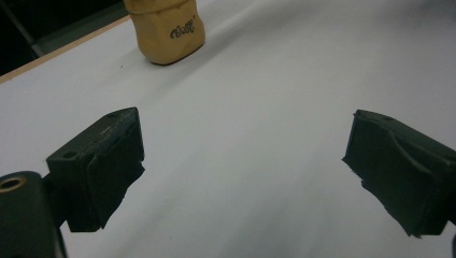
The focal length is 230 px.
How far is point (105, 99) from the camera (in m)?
0.251
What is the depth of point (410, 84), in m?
0.192
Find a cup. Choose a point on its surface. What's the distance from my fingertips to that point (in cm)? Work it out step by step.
Where the fingertips would meet: at (248, 133), depth ≈ 11.2 cm
Cup: at (164, 27), depth ≈ 24.9 cm
Forward = object depth − fingertip depth = 24.9 − 11.2 = 13.7 cm
Right of the fingertips ≈ -7.9 cm
Down from the fingertips ≈ -11.1 cm
Straight-line distance = √(forward² + right² + down²) = √(13.7² + (-7.9)² + (-11.1)²) = 19.3 cm
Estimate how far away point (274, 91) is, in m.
0.213
